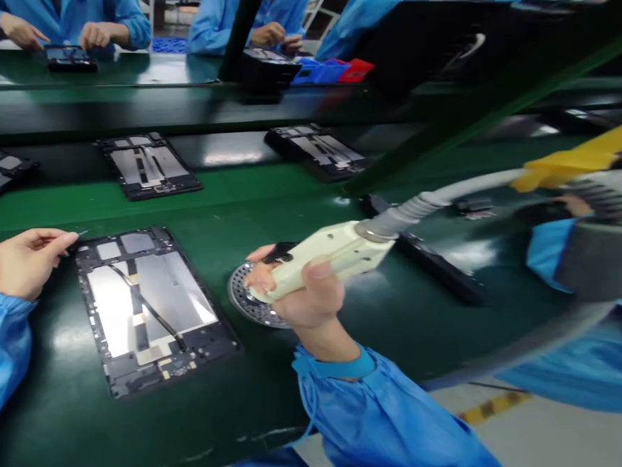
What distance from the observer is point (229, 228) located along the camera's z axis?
0.387 meters

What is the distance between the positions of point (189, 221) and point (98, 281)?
197 millimetres

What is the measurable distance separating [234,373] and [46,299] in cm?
24.8

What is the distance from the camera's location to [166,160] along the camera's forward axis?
0.409 meters

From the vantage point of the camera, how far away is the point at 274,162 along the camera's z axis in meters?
0.561

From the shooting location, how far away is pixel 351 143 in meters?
1.350

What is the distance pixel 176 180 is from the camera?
381 millimetres

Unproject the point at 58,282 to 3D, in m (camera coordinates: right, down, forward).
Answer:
(-0.283, 0.088, 0.175)

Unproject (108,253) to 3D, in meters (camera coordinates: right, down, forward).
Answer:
(-0.247, 0.039, 0.229)

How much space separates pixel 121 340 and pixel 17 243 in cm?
19.2

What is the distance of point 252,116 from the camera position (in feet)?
2.800

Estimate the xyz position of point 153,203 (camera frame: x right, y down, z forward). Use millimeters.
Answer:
(-241, -73, 332)

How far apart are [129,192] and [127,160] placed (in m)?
0.115

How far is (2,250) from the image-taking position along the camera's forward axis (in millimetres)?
111

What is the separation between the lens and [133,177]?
13.13 inches

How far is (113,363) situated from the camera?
6.87 inches
